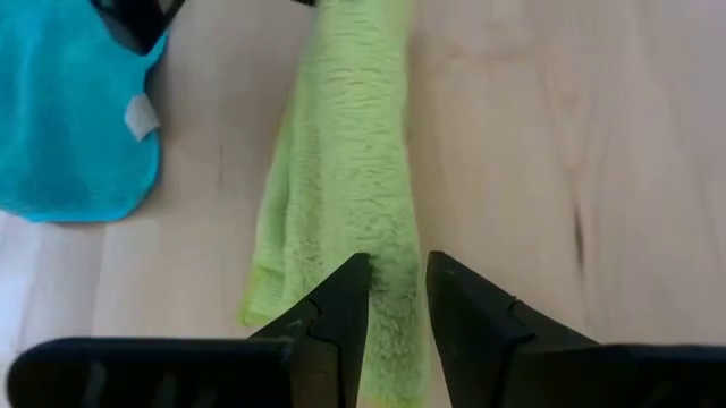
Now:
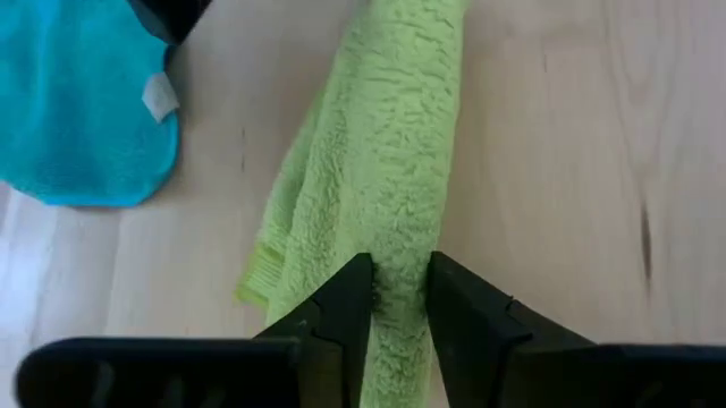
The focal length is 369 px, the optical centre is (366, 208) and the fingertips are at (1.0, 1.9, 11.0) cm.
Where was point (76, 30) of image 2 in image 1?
[59, 55]
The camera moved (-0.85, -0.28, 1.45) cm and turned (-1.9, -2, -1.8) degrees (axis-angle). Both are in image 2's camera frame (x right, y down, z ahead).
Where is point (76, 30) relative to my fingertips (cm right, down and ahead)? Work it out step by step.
In image 1: (59, 55)
Lens distortion: small
Without the rotation = (59, 55) rotated by (1.9, 2, 1.8) degrees = (81, 36)
Parallax in y = 36 − 30 = 6 px, too small to triangulate
Estimated depth ≈ 22.9 cm
Right of the camera ≈ -18.3 cm
Down from the camera ≈ -11.2 cm
From the fingertips = (right, down, depth) − fingertips = (-18.3, -11.2, 22.9) − (1.0, 1.9, 11.0) = (-19.3, -13.1, 11.9) cm
Would closing now pinch that exact spot? no
